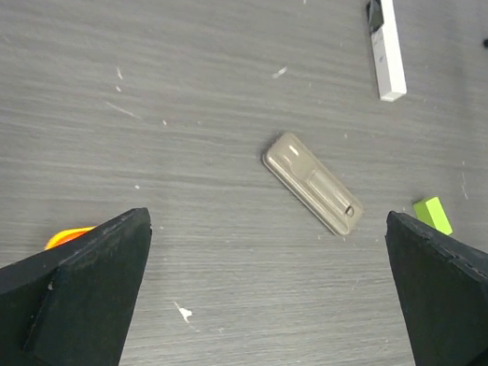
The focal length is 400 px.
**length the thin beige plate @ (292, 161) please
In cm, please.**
Around 13.2 centimeters, longest side.

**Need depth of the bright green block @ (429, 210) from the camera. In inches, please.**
The bright green block @ (429, 210) sits about 20.2 inches away.

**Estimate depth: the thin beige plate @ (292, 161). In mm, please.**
Approximately 448 millimeters.

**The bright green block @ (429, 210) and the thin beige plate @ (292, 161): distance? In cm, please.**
About 19.9 centimeters, straight-line.

